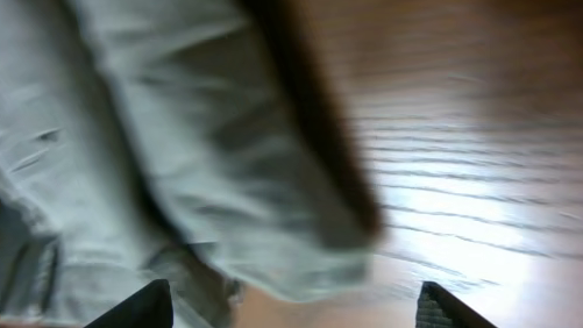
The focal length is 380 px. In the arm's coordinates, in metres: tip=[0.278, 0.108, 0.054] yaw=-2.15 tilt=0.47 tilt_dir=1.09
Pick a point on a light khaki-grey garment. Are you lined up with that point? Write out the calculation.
Light khaki-grey garment: pixel (106, 99)
Going straight down, the gripper lands at: (372, 193)
Error right in the image ≈ -0.102 m
Error up in the image ≈ 0.033 m
Image right, in the arm's axes = (cos(yaw), sin(yaw)) = (cos(-2.15), sin(-2.15)) = (-0.547, -0.837)
Image up, in the arm's axes = (-sin(yaw), cos(yaw)) = (0.837, -0.547)
Move = error right * image right + error up * image up = -0.102 * (-0.547, -0.837) + 0.033 * (0.837, -0.547) = (0.083, 0.067) m
New position = tip + move = (0.278, 0.108) + (0.083, 0.067) = (0.361, 0.175) m
Length of the move = sqrt(0.083^2 + 0.067^2) = 0.107 m
Lined up (within 0.02 m)? 0.107 >= 0.02, so no
